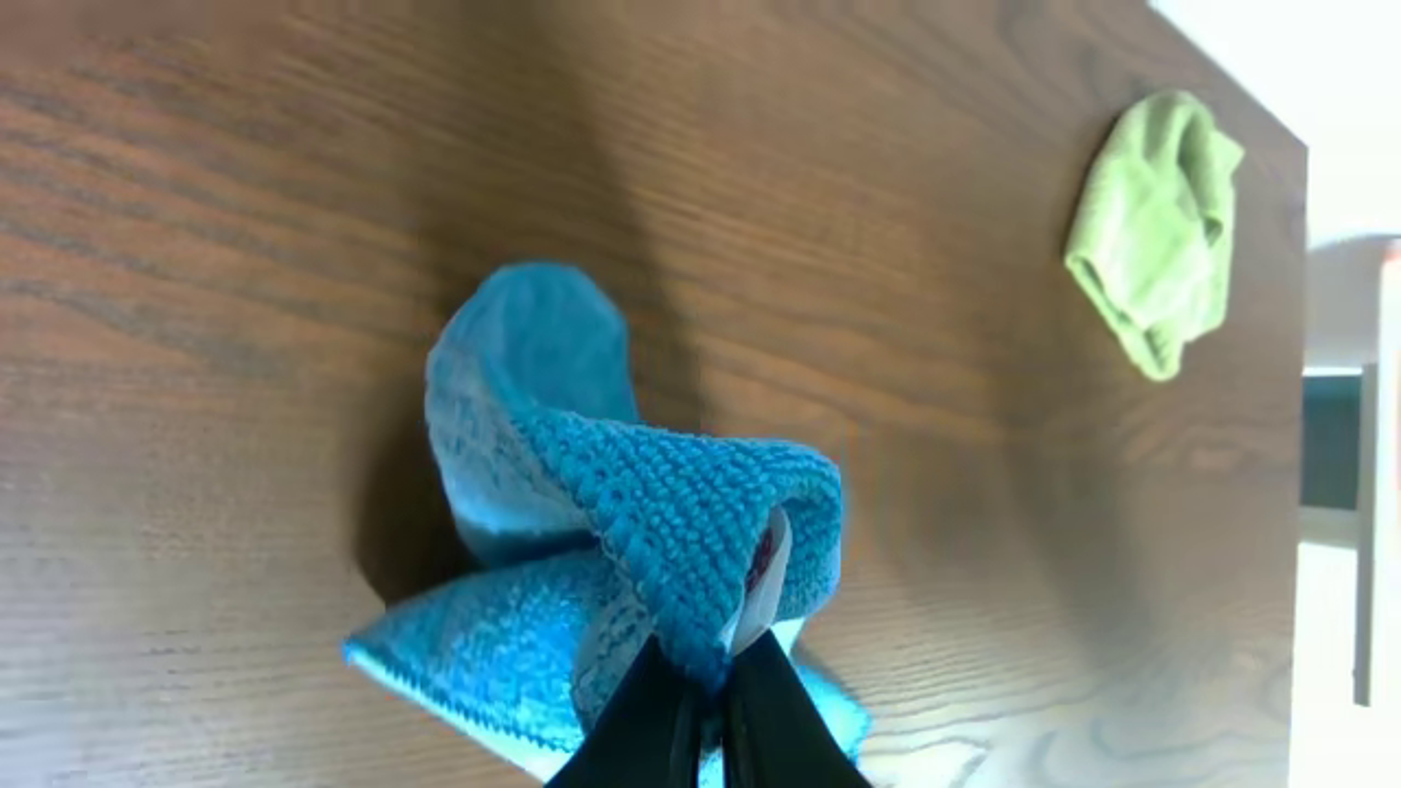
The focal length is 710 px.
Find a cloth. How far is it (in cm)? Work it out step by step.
Pixel: (1154, 219)
Endpoints: (1137, 364), (1166, 92)
Size in pixels = sqrt((1166 - 1137)**2 + (364 - 92)**2) = 274 px
Physical size ~ 19.1 cm
Distance = focal length * physical size / size in pixels = 710 * 19.1 / 274 = 49.5 cm
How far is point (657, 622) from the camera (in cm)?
8.0
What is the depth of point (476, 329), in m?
0.209
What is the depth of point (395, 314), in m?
0.232
